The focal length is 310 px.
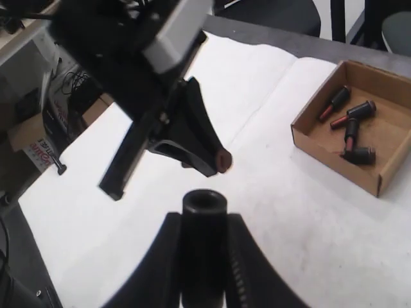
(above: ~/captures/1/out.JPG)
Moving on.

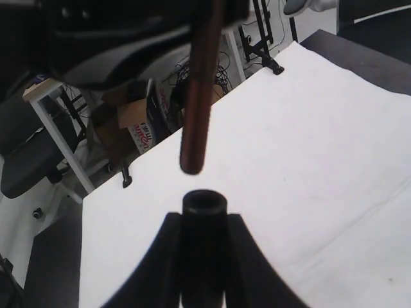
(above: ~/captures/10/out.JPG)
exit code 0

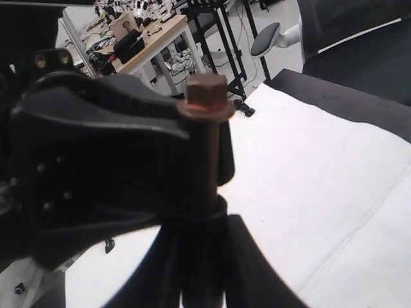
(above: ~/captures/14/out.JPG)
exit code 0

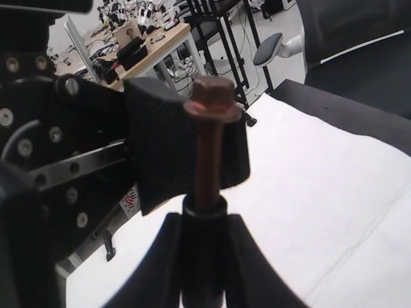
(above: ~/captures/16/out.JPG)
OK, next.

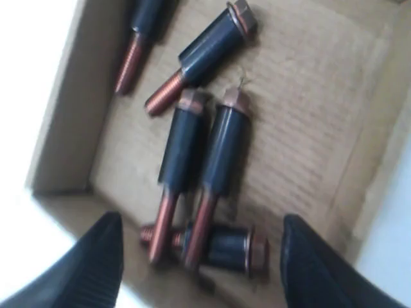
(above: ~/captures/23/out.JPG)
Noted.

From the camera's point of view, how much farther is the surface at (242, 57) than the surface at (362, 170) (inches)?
~0.9 in.
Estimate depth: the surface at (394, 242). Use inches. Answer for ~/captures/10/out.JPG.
~12.3 in.
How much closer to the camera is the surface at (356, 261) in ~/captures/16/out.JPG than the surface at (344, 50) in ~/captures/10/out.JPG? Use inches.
8.6 in.
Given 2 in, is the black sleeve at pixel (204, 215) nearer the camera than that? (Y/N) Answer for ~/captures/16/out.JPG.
N.
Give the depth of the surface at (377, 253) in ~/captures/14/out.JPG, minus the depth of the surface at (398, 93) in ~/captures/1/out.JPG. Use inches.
-4.9 in.
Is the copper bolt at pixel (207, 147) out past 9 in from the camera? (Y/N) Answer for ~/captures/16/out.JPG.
N.
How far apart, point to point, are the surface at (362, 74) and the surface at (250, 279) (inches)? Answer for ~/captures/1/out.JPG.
~19.5 in.
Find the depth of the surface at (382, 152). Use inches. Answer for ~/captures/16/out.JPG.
~17.5 in.
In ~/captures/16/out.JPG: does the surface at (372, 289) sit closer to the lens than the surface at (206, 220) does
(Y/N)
N.
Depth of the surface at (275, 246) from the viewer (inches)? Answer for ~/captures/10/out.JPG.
~14.3 in.
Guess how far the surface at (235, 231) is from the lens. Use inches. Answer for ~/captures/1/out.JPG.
~4.1 in.
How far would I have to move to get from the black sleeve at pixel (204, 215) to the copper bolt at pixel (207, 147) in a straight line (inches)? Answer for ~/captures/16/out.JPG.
~0.9 in.
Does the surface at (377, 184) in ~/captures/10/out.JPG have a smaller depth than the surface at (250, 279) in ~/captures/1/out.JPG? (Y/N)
N.
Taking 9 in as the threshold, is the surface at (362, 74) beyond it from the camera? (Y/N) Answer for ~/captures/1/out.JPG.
Y.
